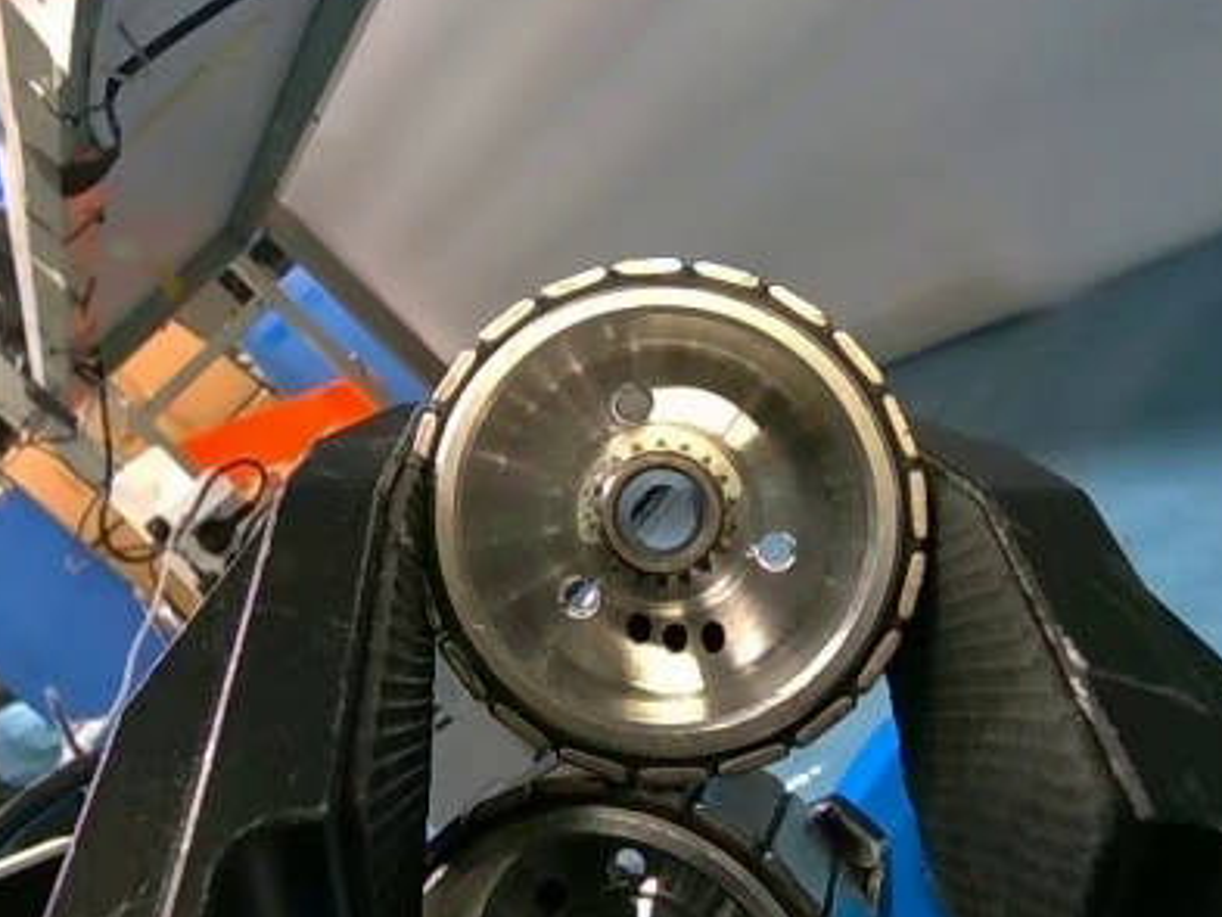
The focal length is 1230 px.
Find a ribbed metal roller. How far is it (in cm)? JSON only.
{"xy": [679, 483], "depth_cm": 9.2}
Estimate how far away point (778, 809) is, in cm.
10.1
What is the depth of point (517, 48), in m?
0.833
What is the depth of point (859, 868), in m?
0.114
